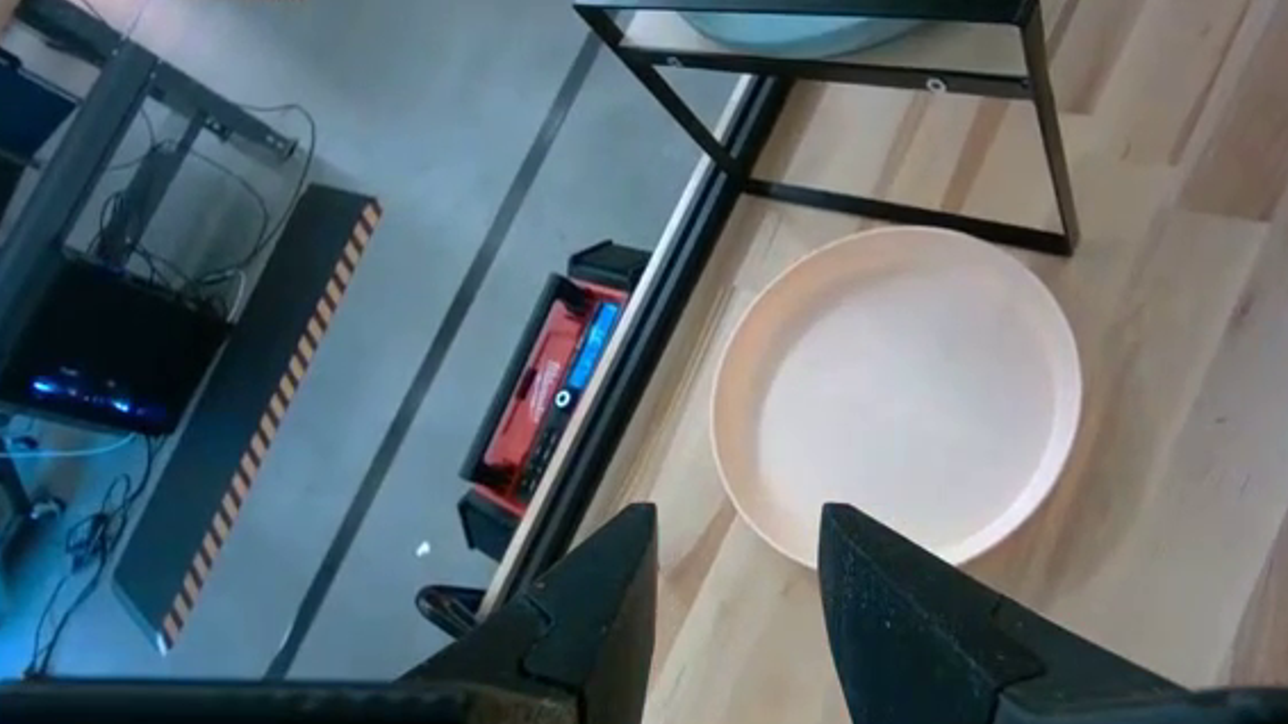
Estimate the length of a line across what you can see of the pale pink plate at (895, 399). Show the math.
Physical span ≈ 18.5 cm
Opposite edges: (712, 399), (1079, 393)
Apparent span = √((1079 − 712)² + (399 − 393)²) = 367 px
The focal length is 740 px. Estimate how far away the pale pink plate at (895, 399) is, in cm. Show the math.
Distance = focal length × physical span ÷ apparent span = 740 × 18.5 ÷ 367 = 37.3 cm
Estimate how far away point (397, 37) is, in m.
2.567
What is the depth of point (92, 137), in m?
2.275
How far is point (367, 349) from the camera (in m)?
2.108
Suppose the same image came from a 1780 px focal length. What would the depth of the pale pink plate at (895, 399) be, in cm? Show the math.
Distance = focal length × physical span ÷ apparent span = 1780 × 18.5 ÷ 367 = 89.7 cm
